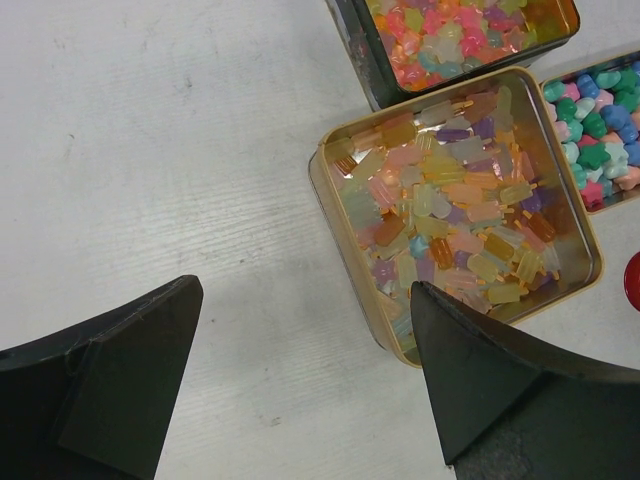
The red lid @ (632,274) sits 371 mm from the gripper's fingertips.
